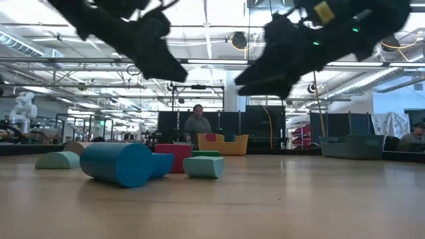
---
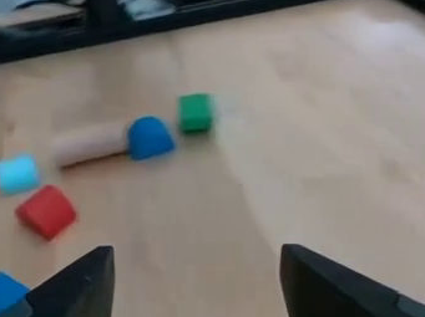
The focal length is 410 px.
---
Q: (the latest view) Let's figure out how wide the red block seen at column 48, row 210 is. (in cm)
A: 3.4cm
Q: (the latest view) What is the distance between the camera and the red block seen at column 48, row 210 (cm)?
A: 28.6cm
